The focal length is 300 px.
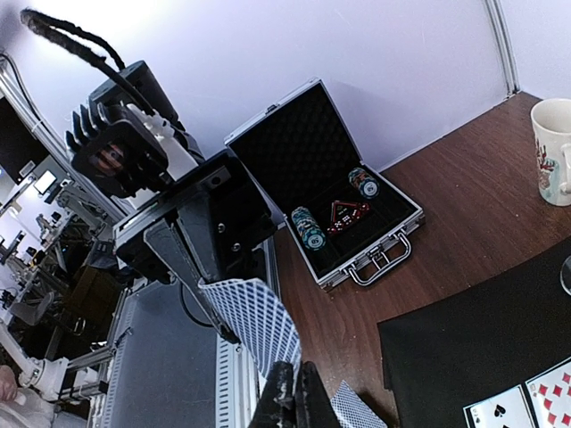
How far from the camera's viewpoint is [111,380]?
587 mm

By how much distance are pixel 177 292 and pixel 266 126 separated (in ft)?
1.534

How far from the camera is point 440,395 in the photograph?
271 millimetres

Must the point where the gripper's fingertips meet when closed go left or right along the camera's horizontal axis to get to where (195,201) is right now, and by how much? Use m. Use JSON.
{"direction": "left", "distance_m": 0.055}

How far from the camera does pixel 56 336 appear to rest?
2359 mm

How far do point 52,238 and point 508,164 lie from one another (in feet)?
12.813

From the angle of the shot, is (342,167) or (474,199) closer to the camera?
(474,199)

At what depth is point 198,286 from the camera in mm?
143

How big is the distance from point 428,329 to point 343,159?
1.233 feet

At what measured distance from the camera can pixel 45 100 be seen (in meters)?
0.489

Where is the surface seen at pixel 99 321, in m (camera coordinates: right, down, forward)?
(-1.928, 1.111, 2.514)

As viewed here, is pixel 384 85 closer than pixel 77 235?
Yes

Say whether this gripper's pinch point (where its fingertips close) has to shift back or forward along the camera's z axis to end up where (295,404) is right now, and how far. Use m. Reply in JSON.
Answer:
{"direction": "back", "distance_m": 0.026}

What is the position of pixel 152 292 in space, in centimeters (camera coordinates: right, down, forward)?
(-38.6, 22.7, 77.0)

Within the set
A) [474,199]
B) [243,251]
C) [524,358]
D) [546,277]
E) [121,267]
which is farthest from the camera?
[121,267]

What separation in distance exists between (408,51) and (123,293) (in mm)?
1060

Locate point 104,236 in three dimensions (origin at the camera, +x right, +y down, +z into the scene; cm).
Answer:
(-72.7, 9.8, 103.8)

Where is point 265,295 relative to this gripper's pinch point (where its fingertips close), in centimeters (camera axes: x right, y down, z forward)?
(-1.0, -2.6, 0.9)

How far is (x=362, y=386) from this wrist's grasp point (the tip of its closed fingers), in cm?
31.1

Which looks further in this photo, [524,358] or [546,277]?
[546,277]

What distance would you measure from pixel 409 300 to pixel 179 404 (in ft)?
1.428

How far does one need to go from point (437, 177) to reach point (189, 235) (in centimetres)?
49.6

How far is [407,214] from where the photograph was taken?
1.498ft

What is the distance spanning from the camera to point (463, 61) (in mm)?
557

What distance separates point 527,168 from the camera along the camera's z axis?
408 mm

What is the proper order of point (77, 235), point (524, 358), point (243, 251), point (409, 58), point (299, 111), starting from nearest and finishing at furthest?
point (243, 251) < point (524, 358) < point (299, 111) < point (409, 58) < point (77, 235)

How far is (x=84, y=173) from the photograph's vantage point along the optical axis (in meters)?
0.118
